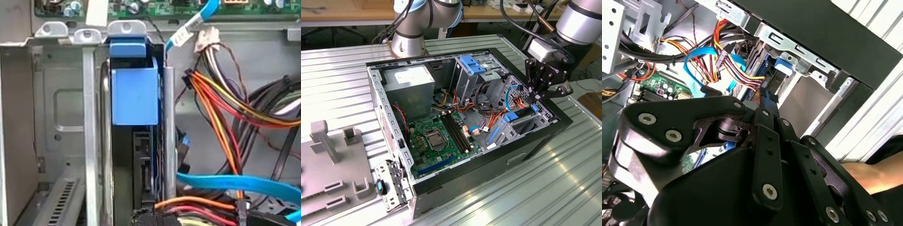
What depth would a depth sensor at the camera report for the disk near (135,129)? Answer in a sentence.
From the lens, the disk near (135,129) is about 0.191 m away.

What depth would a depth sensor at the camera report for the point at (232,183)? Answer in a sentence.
From the lens, the point at (232,183) is about 0.238 m away.

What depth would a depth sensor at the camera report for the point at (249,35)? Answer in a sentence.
From the lens, the point at (249,35) is about 0.332 m away.

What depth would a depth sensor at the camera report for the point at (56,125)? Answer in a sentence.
From the lens, the point at (56,125) is about 0.339 m away.

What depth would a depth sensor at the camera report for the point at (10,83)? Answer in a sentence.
From the lens, the point at (10,83) is about 0.265 m away.

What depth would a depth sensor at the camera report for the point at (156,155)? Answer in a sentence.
From the lens, the point at (156,155) is about 0.199 m away.

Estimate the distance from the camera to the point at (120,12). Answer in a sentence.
Measured from the camera, the point at (120,12) is 0.315 m away.

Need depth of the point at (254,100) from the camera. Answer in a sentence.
The point at (254,100) has a depth from the camera of 0.297 m.

